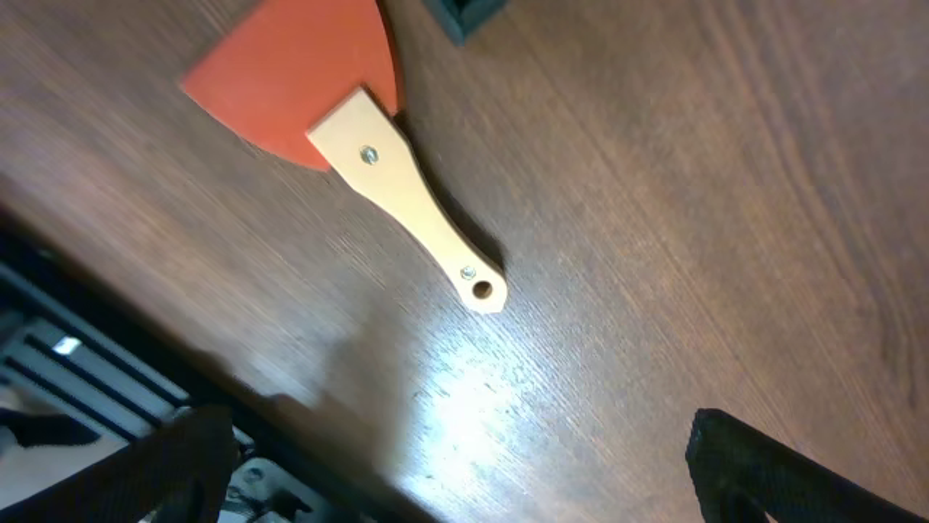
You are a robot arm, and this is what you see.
1. Is the tan handle in the direction the gripper goes when it moves left in the camera image?
yes
2. Which vertical edge of the picture, right or left, is furthest from the orange blade?
right
3. If this image is rotated 90 degrees counterclockwise, would the tan handle end up above or below the gripper?
below
4. In standard image coordinates, where y grows downward, which of the orange blade or the tan handle has the smaller y value?
the orange blade
